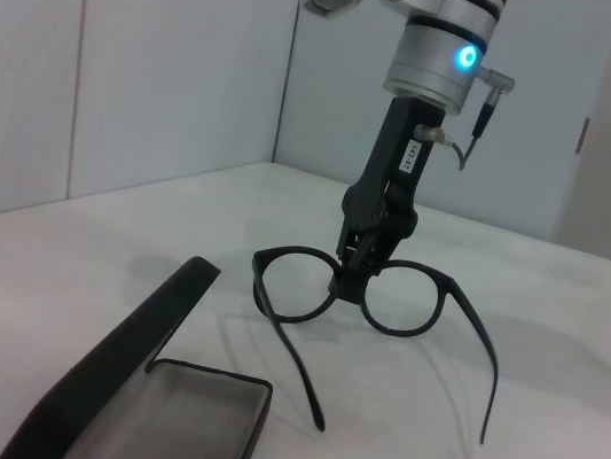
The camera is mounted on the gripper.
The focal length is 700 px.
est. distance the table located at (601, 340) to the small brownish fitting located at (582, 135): 0.35 m.
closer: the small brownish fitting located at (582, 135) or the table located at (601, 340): The table.
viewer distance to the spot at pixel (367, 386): 0.43 m.
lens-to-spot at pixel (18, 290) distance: 0.47 m.
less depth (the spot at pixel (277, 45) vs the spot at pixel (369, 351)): The spot at pixel (369, 351).
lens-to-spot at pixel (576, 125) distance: 0.84 m.
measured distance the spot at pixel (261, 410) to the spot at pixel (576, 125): 0.62 m.
